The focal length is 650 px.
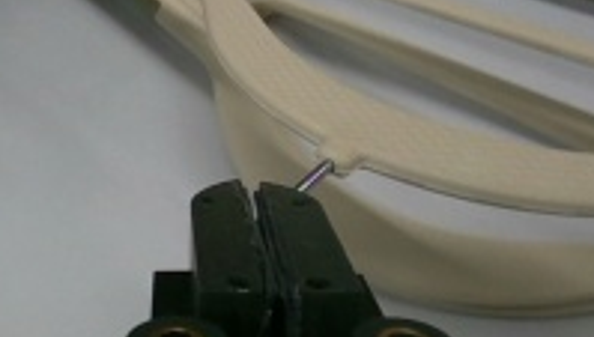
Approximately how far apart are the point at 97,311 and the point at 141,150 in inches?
2.17

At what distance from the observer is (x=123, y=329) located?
0.17 metres

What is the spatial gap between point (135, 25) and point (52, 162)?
6.3cm

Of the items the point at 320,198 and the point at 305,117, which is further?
the point at 320,198

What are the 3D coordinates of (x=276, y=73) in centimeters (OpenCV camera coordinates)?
(-0.5, -1.9, 13.0)

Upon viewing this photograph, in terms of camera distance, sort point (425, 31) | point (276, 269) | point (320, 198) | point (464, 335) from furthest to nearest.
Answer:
point (425, 31) > point (320, 198) > point (464, 335) > point (276, 269)

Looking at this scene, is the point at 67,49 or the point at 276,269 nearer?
the point at 276,269

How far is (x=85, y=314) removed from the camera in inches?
6.89

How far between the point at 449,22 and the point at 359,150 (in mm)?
117

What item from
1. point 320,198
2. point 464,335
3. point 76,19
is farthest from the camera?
point 76,19

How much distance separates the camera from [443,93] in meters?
0.20

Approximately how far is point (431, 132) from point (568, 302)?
7.0 cm

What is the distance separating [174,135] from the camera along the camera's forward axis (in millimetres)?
206

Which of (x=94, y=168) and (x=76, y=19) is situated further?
(x=76, y=19)

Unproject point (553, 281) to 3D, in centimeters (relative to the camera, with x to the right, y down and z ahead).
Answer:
(5.9, 2.7, 16.2)

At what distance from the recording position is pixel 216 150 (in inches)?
7.91

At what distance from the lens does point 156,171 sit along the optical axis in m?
0.20

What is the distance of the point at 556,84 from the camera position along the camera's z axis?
0.649ft

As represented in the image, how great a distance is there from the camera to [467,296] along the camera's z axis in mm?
160

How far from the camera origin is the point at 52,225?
193 millimetres

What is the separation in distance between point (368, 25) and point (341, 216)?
7.4cm

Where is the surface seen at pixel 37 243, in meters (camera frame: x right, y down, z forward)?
(-0.080, 0.023, 0.190)

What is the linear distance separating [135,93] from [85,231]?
5.3 cm
